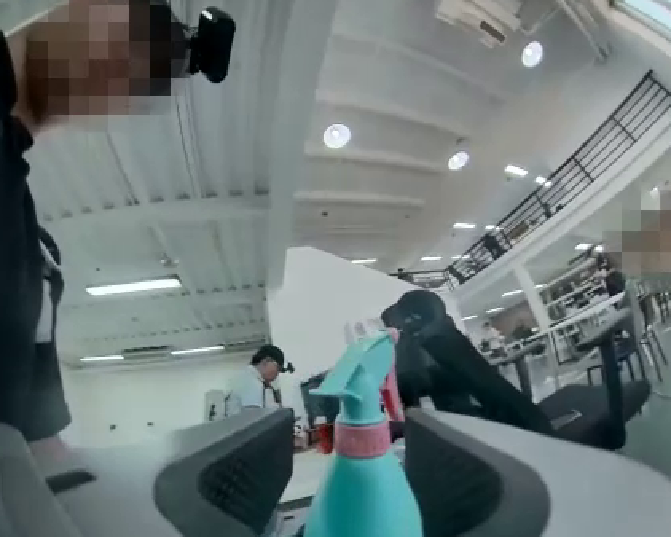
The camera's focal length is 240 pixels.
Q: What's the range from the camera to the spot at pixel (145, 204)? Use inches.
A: 72.5
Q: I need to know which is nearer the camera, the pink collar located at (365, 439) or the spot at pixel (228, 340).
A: pink collar located at (365, 439)
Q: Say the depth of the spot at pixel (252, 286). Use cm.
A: 375.2
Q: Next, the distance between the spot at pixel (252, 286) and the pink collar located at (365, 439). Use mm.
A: 3892
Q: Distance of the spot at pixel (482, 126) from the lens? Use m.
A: 5.241
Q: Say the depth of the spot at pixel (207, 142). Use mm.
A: 1605
